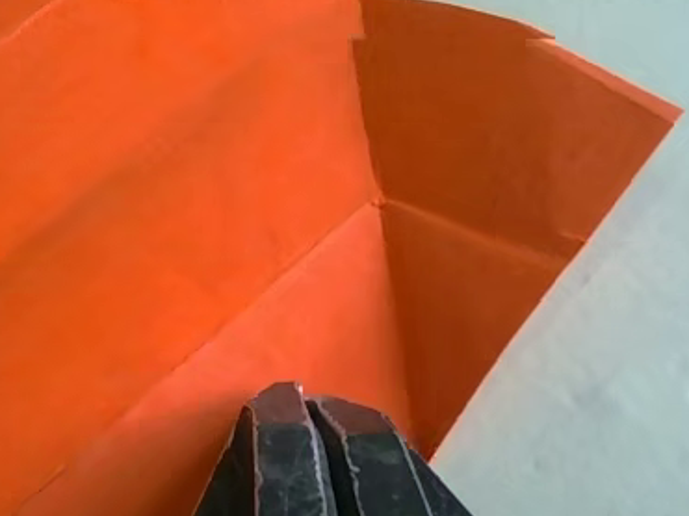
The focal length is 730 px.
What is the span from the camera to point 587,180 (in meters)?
0.12

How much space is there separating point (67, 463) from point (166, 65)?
0.07 metres

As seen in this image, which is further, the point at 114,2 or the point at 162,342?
the point at 114,2

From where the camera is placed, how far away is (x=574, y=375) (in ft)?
0.35

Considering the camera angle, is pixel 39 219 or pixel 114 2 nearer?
pixel 39 219

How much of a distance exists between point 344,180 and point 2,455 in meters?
0.07

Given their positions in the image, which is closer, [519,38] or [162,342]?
[162,342]

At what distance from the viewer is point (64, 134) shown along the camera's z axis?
4.86 inches

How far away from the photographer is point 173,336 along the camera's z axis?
106 millimetres

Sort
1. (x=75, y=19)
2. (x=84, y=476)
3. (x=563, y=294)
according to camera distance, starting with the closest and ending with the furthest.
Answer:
(x=84, y=476) < (x=563, y=294) < (x=75, y=19)

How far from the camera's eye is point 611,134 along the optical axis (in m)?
0.12

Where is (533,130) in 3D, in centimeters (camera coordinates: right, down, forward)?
(3.0, -2.0, 12.3)

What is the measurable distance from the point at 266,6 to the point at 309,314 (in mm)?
65

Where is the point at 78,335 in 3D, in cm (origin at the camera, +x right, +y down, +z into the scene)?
(-4.0, 1.1, 10.5)

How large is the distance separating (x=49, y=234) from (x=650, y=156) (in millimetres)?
99

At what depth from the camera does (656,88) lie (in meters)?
0.13

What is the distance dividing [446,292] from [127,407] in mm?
51

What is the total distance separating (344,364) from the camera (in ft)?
0.35

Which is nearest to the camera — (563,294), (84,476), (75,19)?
(84,476)

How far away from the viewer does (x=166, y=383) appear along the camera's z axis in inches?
4.03

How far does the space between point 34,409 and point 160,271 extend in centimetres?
2.8

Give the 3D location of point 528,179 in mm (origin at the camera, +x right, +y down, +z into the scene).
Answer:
(28, -12, 120)

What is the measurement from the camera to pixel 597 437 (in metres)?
0.10
